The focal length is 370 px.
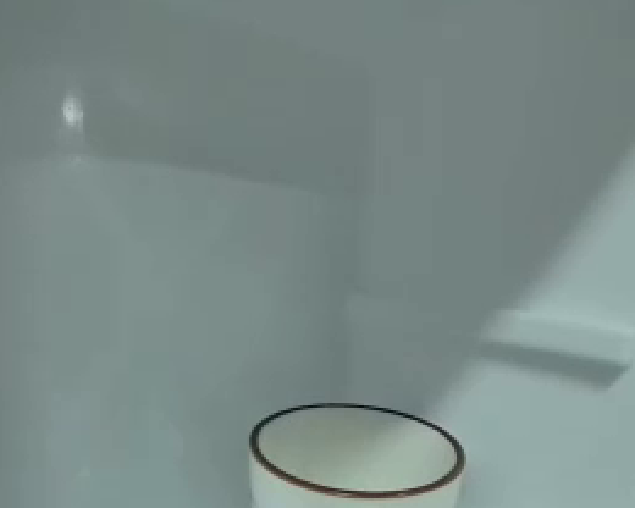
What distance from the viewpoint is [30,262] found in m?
0.144

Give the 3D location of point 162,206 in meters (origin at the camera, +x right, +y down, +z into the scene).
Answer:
(-0.070, -0.024, 0.171)

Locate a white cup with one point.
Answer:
(355, 475)

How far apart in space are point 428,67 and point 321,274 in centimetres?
11.7

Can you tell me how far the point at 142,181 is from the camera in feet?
0.552

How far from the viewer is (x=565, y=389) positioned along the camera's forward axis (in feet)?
0.319

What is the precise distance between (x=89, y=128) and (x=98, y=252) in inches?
2.17

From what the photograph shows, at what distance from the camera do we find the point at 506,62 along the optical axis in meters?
0.144

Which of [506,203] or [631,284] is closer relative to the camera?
[631,284]

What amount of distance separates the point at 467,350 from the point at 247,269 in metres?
0.110

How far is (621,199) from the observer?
9.7cm

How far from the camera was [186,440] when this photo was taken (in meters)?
0.162

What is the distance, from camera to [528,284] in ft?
0.389

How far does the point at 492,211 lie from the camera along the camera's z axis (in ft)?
0.455

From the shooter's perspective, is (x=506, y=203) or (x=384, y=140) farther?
(x=384, y=140)

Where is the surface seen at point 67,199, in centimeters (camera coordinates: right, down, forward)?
(-10.6, -2.9, 15.3)

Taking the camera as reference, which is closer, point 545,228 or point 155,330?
point 545,228

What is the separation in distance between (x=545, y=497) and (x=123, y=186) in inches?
8.30
